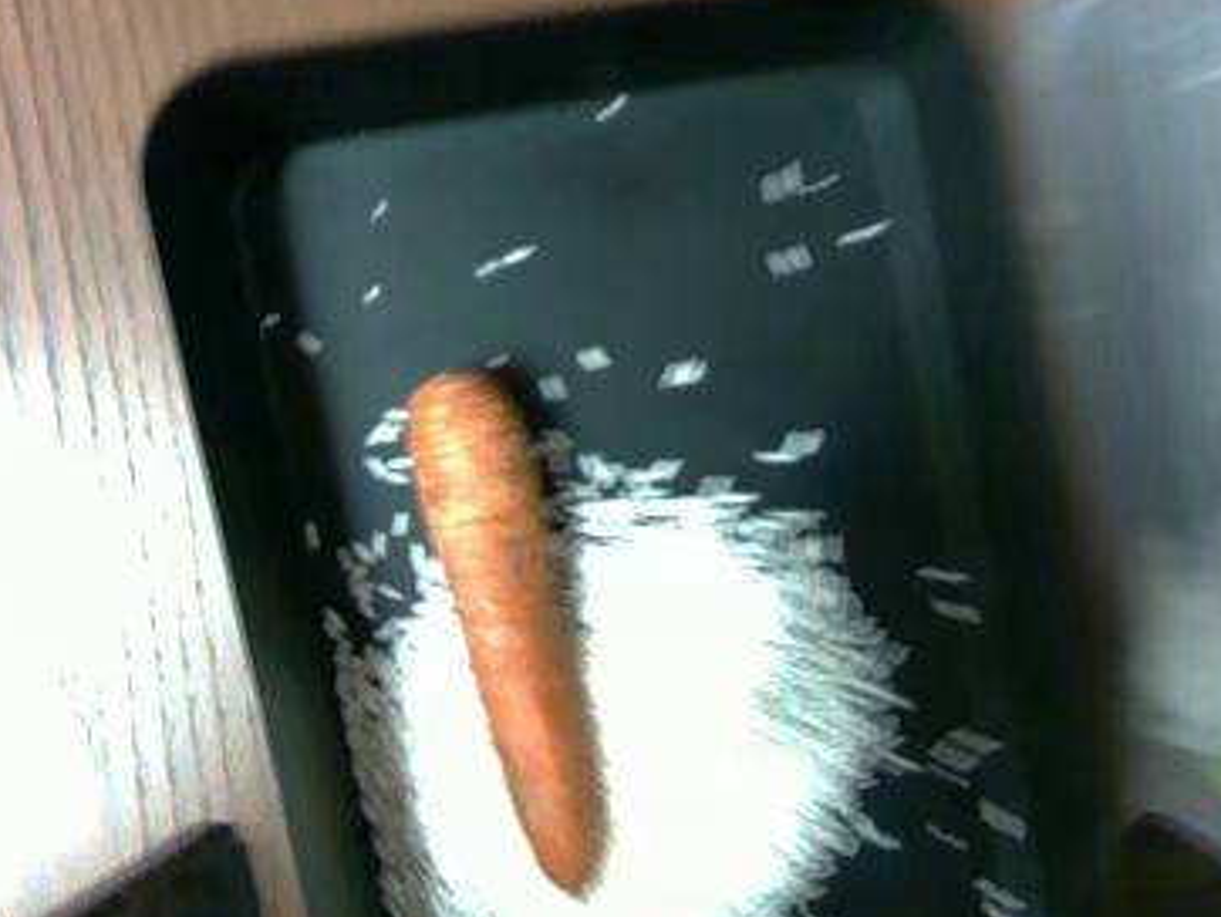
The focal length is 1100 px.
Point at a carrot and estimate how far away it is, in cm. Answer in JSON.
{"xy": [477, 477], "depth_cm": 24.8}
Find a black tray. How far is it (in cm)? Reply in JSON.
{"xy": [477, 129], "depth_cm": 26.8}
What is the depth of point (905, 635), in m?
0.295
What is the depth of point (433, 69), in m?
0.249
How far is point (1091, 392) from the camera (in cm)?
30.0
